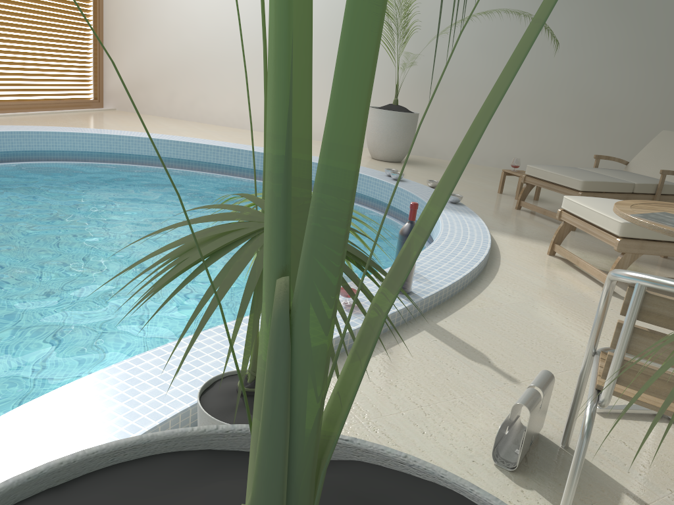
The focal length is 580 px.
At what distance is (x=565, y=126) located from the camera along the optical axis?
7876 millimetres

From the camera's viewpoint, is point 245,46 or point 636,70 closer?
point 636,70

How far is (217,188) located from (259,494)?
5.87 metres

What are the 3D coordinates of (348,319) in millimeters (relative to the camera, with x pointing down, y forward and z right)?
(39, 336, 7)

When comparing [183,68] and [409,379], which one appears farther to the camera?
[183,68]

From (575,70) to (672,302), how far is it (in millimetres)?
7295

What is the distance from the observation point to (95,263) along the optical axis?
3.60 meters

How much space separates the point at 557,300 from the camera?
125 inches

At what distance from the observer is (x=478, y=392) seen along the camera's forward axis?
6.97 ft

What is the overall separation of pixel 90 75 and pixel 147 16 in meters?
1.40

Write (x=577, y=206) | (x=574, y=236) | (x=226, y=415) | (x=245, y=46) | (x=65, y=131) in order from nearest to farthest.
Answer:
1. (x=226, y=415)
2. (x=577, y=206)
3. (x=574, y=236)
4. (x=65, y=131)
5. (x=245, y=46)

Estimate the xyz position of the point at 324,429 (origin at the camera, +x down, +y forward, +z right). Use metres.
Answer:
(0.11, 0.35, -0.01)

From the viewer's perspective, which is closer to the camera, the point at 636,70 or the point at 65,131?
the point at 65,131

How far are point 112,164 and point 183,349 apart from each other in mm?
5103

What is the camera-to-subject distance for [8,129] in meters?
5.88

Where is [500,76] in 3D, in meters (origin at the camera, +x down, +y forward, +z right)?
(-0.09, 0.31, 0.09)

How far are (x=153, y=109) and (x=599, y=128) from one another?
6.61m

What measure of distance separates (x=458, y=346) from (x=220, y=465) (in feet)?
6.35

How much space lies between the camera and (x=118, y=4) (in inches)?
352

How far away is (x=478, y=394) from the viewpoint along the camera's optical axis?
211 centimetres

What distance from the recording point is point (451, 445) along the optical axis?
5.89 ft

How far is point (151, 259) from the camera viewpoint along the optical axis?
12.4 ft

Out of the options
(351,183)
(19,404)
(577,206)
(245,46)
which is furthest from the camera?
(245,46)
